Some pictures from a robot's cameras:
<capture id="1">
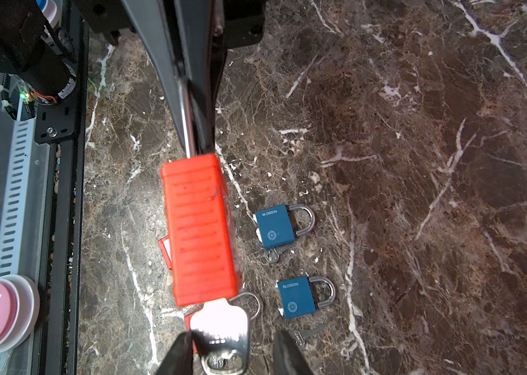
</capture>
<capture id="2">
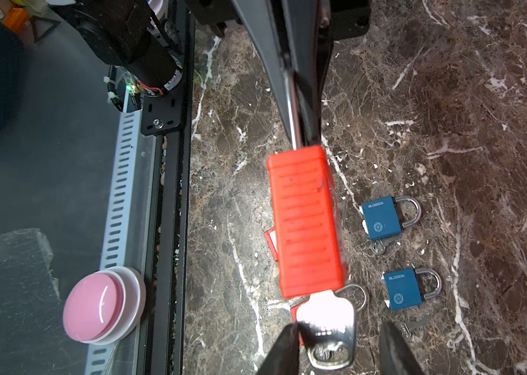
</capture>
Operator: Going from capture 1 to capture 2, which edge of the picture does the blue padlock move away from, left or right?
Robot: Left.
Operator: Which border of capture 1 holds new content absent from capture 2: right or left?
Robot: Right.
